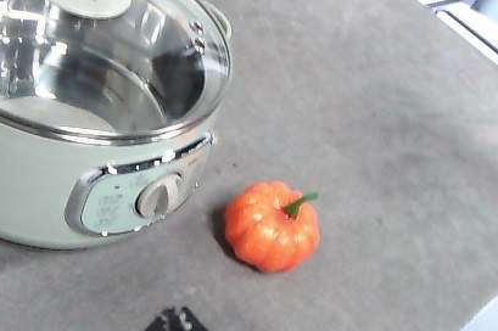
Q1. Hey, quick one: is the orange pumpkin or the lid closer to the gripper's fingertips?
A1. The orange pumpkin

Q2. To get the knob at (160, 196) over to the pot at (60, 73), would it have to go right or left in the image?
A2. Left

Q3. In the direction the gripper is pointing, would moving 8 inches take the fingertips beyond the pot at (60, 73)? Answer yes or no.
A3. No

